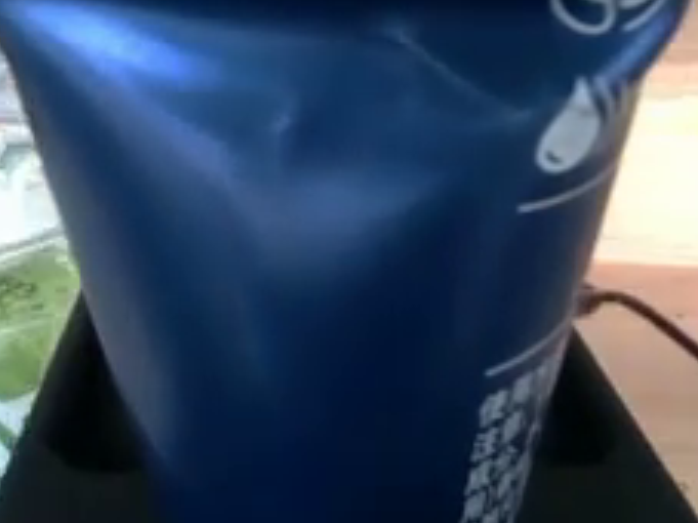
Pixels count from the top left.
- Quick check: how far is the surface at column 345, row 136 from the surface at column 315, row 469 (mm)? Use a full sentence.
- From the surface at column 345, row 136 to the surface at column 315, row 469 it is 22 millimetres.
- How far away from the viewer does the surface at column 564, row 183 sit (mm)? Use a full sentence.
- The camera sees the surface at column 564, row 183 at a depth of 54 millimetres.
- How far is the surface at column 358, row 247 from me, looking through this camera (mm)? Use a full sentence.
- The distance from the camera to the surface at column 358, row 247 is 52 millimetres.
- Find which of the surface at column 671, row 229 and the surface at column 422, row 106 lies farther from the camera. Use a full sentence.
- Of the surface at column 671, row 229 and the surface at column 422, row 106, the one sitting further away is the surface at column 671, row 229.
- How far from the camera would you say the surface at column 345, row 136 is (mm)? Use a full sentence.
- The distance from the camera to the surface at column 345, row 136 is 50 millimetres.
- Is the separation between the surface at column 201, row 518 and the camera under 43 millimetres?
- Nope
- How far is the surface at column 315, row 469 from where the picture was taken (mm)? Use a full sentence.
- The depth at the surface at column 315, row 469 is 61 millimetres.
